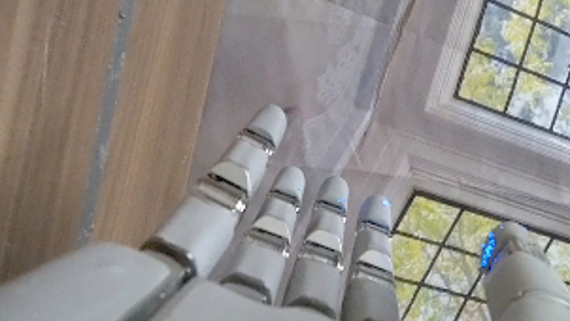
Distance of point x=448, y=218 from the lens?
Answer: Looks like 50.8cm.
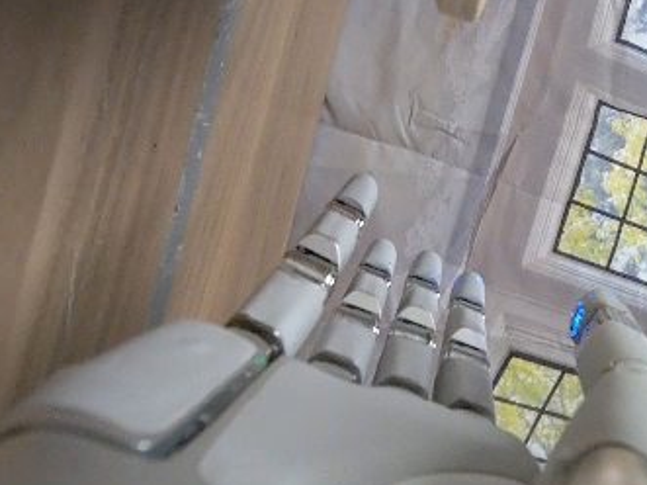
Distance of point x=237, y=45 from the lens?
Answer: Looks like 25.9cm.
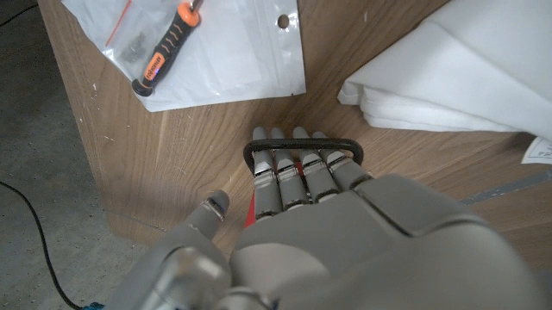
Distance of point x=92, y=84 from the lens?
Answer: Looks like 20.8cm.
